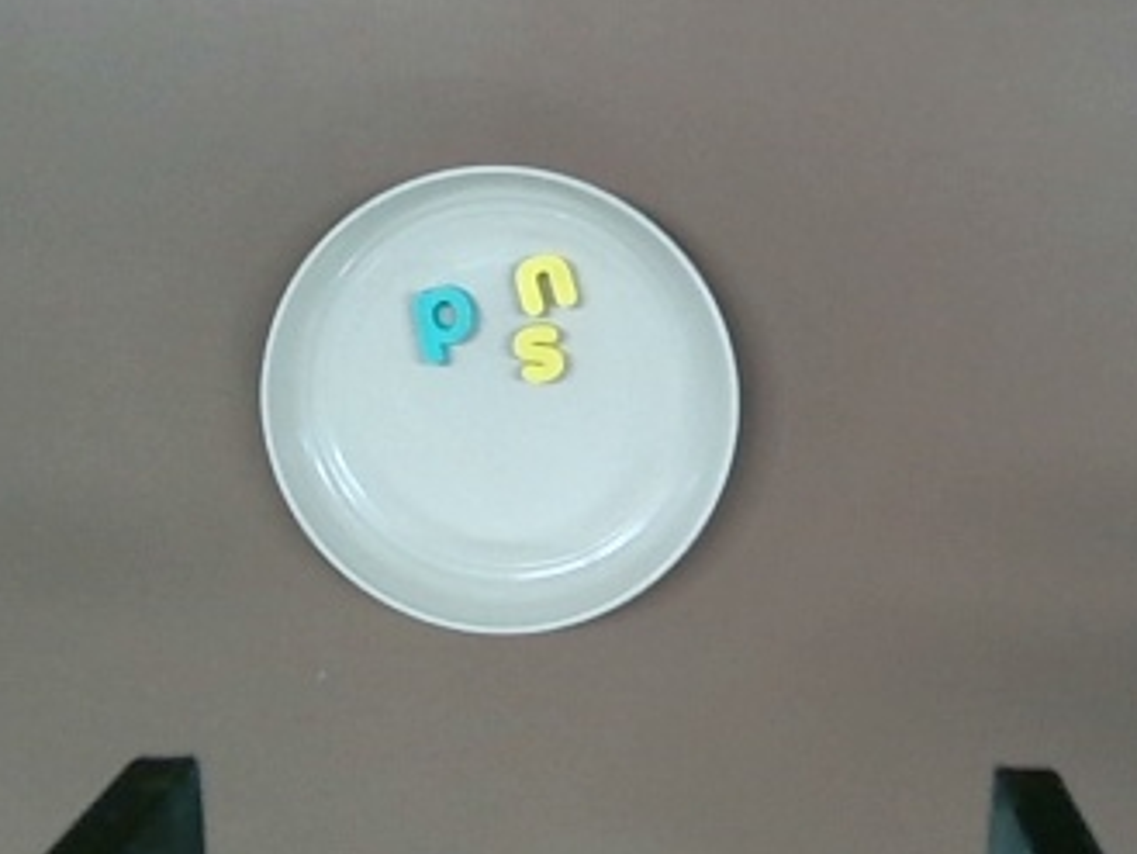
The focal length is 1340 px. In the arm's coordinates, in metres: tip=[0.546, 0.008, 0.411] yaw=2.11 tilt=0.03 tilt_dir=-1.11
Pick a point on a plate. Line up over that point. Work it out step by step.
Plate: pixel (499, 388)
Spot straight below the gripper: (688, 342)
Gap right in the image ≈ -0.082 m
Gap up in the image ≈ -0.021 m
Image right, in the arm's axes = (cos(yaw), sin(yaw)) = (cos(2.11), sin(2.11)) = (-0.513, 0.858)
Image up, in the arm's axes = (-sin(yaw), cos(yaw)) = (-0.858, -0.513)
Move = gap right × image right + gap up × image up = -0.082 × (-0.513, 0.858) + (-0.021) × (-0.858, -0.513) = (0.060, -0.060) m
New position = tip + move = (0.546, 0.008) + (0.060, -0.060) = (0.606, -0.052) m
Length of the move = √(0.060² + (-0.060)²) = 0.085 m
Lined up to begin with (within 0.02 m)? 0.085 ≥ 0.02, so no
